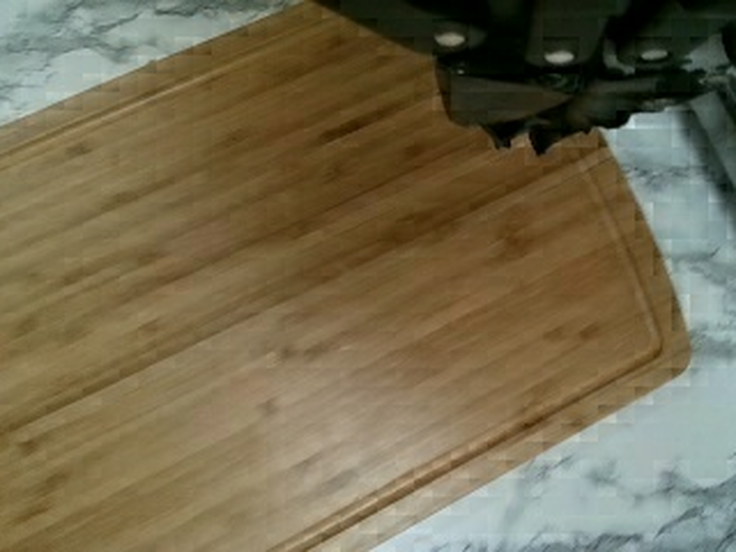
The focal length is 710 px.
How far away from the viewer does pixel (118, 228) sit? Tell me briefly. Depth: 39.9 cm.
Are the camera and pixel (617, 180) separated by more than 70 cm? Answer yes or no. no
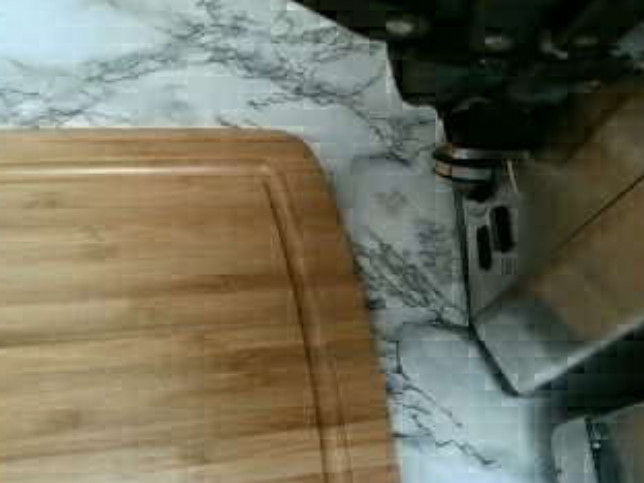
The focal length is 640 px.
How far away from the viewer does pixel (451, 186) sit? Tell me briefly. Depth: 29.3 cm.
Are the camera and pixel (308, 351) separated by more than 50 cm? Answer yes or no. no
